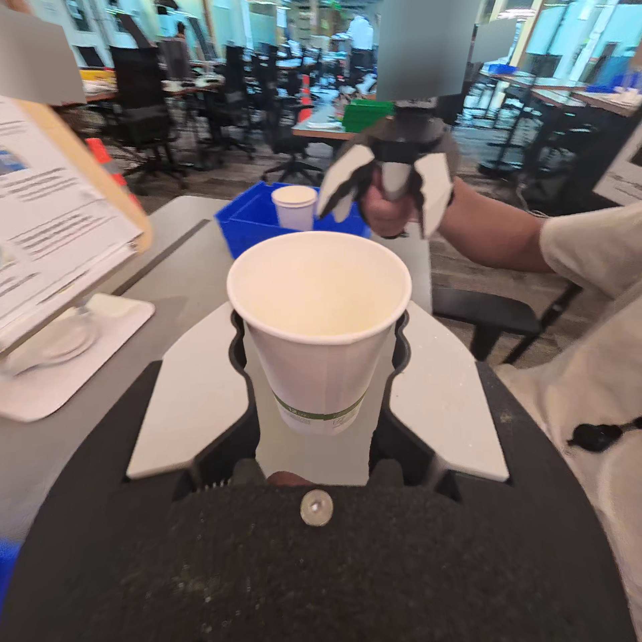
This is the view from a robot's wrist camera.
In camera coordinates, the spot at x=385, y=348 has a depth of 432 mm.
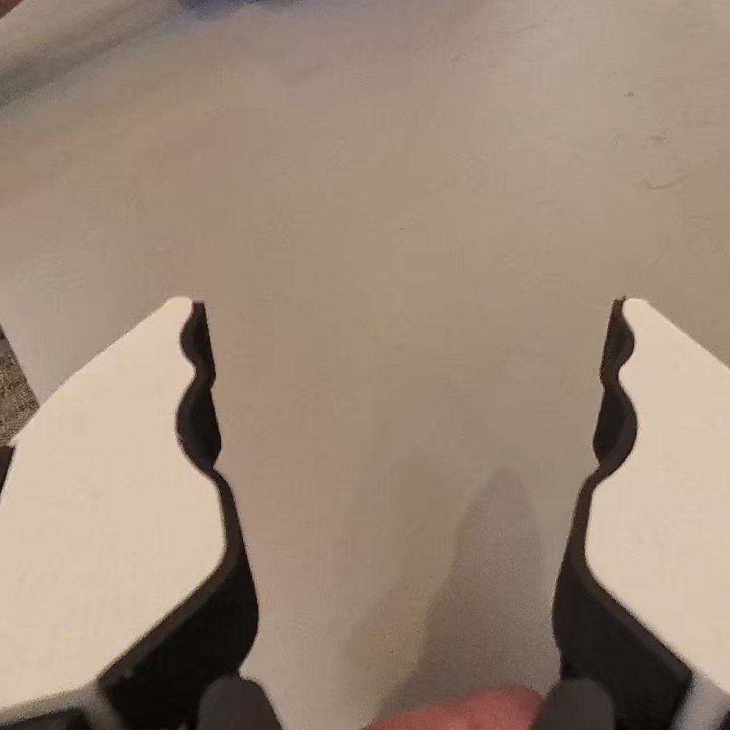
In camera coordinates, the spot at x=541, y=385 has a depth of 201 mm.
